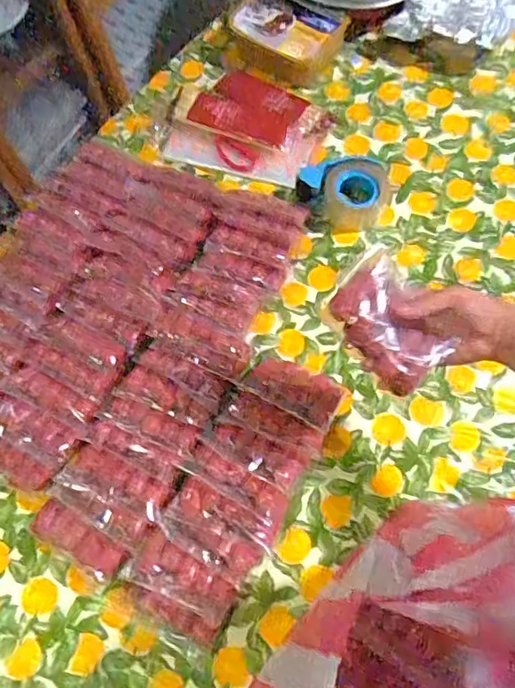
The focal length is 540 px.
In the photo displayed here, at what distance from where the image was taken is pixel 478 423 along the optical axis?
76.7 centimetres

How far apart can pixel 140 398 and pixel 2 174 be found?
65.7cm

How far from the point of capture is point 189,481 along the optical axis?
69.9cm

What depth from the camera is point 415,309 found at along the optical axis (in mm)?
557

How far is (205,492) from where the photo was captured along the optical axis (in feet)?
2.273

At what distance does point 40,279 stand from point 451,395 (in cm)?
63.9

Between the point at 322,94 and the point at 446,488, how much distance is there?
0.747 metres

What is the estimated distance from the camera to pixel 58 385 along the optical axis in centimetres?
76.7

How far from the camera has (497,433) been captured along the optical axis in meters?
0.760

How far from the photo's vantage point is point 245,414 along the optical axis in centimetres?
72.8

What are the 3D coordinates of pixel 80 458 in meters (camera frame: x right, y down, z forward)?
(-0.233, 0.151, 0.717)

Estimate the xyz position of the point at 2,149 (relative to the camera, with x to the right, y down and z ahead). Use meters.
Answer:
(-0.505, -0.385, 1.078)

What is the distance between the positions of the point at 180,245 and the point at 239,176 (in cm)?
19.3

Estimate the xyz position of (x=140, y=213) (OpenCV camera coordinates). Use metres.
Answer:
(-0.186, -0.208, 0.869)

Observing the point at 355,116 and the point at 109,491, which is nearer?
the point at 109,491

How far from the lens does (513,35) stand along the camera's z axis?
99.9 centimetres

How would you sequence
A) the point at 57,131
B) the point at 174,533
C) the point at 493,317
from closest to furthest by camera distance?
the point at 493,317, the point at 174,533, the point at 57,131

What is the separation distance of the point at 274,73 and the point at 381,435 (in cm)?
71.9

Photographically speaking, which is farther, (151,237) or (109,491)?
(151,237)

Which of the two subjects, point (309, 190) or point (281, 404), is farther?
point (309, 190)

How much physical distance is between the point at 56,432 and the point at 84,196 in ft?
1.266

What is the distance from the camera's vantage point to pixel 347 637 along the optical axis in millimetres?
506

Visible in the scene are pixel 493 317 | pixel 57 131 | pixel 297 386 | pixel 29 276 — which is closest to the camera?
pixel 493 317
